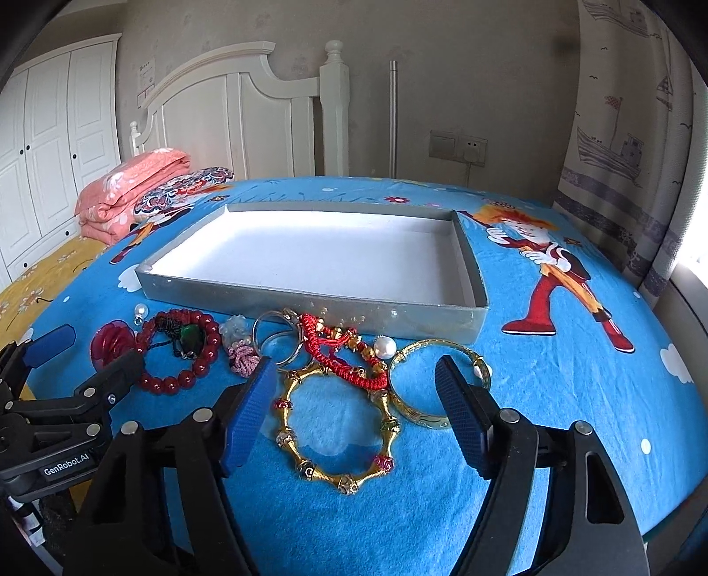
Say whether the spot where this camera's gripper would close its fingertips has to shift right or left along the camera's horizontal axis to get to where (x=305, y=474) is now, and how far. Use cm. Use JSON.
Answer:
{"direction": "left", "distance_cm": 2.3}

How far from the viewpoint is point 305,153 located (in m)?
0.842

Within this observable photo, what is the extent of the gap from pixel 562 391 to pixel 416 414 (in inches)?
4.06

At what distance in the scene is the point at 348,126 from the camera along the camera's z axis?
2.538 feet

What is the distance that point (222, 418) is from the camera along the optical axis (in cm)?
7.0

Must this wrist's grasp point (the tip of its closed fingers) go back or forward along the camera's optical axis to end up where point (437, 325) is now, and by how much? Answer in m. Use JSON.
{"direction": "forward", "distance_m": 0.032}

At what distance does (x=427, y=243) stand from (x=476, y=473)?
22.3 centimetres

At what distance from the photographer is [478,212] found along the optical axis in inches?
14.91

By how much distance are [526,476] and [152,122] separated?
1846 millimetres

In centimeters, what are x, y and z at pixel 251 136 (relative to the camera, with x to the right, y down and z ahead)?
(-40.1, -60.1, 87.1)

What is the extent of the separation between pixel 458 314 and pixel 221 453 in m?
0.138

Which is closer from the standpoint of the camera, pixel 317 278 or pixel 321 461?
pixel 321 461

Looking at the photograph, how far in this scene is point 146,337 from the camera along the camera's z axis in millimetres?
161

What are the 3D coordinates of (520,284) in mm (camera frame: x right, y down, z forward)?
(155, -8, 225)

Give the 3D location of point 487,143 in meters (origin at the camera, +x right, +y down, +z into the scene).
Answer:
(0.389, -0.440, 0.653)

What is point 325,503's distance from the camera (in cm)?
9.4

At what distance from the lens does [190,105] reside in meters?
0.868

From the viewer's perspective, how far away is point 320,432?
0.406 feet

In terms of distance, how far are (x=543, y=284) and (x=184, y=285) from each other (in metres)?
0.322

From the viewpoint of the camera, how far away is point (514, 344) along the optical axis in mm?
166

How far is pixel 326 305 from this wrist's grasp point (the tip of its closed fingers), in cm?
5.0

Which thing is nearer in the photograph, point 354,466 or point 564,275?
point 354,466

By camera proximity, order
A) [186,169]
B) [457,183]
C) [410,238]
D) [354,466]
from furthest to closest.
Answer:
[186,169], [457,183], [410,238], [354,466]

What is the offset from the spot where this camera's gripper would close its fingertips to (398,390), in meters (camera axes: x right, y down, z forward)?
(0.023, 0.018, 0.015)

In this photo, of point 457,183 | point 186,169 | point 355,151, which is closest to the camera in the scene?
point 457,183

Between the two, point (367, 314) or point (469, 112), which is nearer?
point (367, 314)

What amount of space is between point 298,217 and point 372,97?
65.7cm
